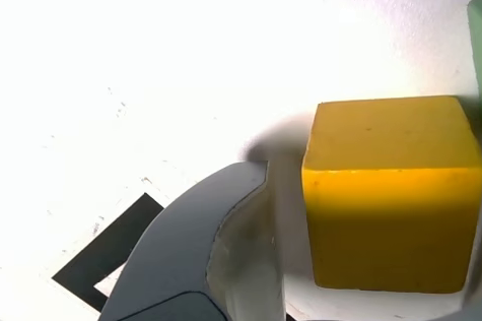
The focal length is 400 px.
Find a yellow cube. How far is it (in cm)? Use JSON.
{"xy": [394, 170], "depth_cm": 8.7}
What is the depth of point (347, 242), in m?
0.102
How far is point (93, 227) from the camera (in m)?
0.182
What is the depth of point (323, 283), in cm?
11.3
